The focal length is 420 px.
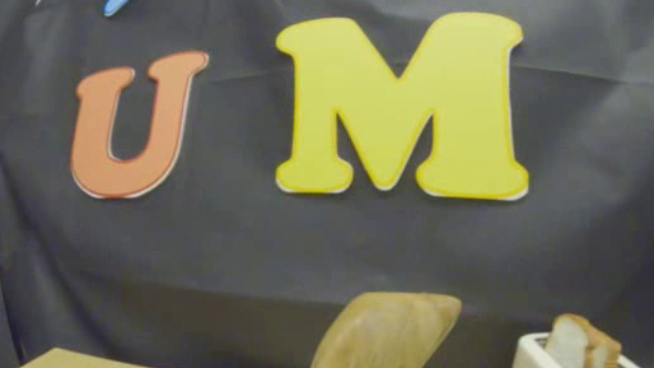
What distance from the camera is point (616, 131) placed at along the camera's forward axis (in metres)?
0.490

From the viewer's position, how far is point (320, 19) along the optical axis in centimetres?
63.5

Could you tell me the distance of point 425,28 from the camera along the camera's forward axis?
1.920 feet

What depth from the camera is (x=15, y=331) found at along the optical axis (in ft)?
2.662

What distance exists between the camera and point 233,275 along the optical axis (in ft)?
2.107

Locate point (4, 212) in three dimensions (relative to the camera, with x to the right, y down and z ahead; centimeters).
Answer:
(-77.6, 0.9, 80.5)

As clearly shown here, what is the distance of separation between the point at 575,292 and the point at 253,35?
0.672 meters

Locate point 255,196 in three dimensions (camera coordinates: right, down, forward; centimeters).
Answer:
(-11.0, 1.9, 64.7)

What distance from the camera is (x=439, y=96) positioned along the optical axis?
0.573 metres

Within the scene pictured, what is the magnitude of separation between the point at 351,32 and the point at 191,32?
0.303 metres

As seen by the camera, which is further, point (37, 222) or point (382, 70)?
point (37, 222)

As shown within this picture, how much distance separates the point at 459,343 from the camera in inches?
21.57

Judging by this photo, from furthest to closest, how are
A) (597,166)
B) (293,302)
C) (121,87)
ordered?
(121,87)
(293,302)
(597,166)

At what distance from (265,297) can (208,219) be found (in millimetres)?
172

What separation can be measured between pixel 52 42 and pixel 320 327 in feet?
3.220

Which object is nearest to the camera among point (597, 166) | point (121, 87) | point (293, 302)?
point (597, 166)

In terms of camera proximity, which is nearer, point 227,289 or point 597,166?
point 597,166

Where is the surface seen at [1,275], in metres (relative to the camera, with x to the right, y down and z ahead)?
(-0.824, 0.190, 0.809)

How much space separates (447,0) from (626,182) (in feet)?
1.283

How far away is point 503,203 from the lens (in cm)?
54.1

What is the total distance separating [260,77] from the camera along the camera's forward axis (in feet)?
2.182

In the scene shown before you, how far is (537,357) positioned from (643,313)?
0.232 meters

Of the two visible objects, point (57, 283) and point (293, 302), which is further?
point (57, 283)
